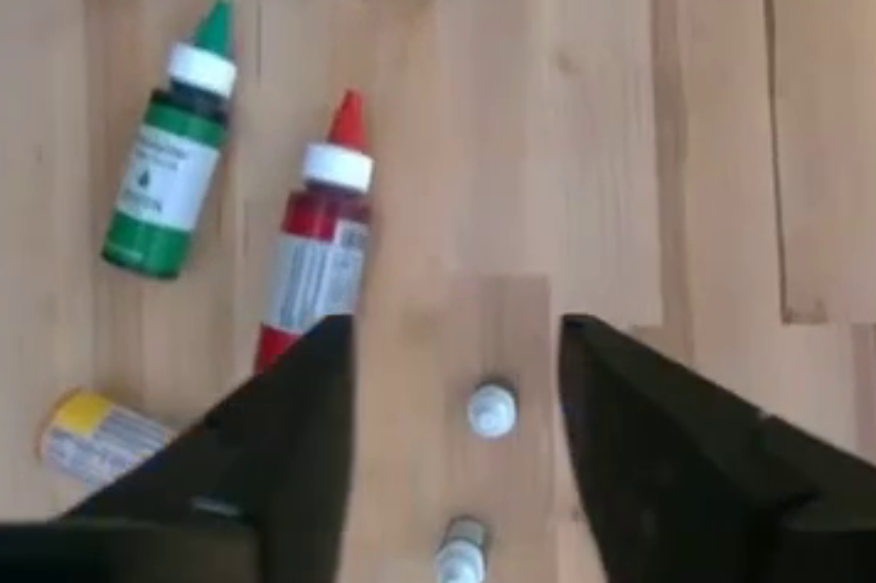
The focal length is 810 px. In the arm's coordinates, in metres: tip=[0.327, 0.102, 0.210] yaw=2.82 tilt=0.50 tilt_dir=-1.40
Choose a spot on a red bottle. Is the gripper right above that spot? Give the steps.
Red bottle: pixel (316, 286)
Spot straight below the gripper: (560, 310)
Gap right in the picture ≈ -0.090 m
Gap up in the picture ≈ 0.009 m
Picture right, in the arm's axes = (cos(yaw), sin(yaw)) = (cos(2.82), sin(2.82)) = (-0.949, 0.316)
Picture up, in the arm's axes = (-sin(yaw), cos(yaw)) = (-0.316, -0.949)
Move = gap right * picture right + gap up * picture up = -0.090 * (-0.949, 0.316) + 0.009 * (-0.316, -0.949) = (0.083, -0.037) m
New position = tip + move = (0.327, 0.102) + (0.083, -0.037) = (0.410, 0.065) m
Length of the move = sqrt(0.083^2 + (-0.037)^2) = 0.091 m
Lined up (within 0.02 m)? 0.091 >= 0.02, so no
